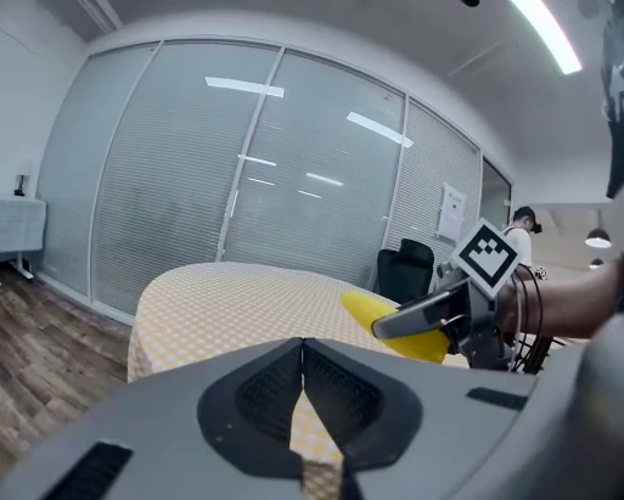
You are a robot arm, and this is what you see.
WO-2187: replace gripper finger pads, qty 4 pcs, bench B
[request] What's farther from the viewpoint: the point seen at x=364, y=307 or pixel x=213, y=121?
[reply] pixel x=213, y=121
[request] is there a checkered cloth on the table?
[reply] Yes, there is.
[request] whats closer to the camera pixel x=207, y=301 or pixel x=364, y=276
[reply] pixel x=207, y=301
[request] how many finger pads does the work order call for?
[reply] The work order calls for 4 pcs.
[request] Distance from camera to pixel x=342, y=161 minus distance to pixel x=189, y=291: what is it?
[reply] 77.8 centimetres
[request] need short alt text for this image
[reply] Gripper view of a yellow object held over a cloth-covered table
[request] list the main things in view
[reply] Table with checkered cloth, grippers, yellow object, square marker, office chair, glass partition, person, hanging lamps
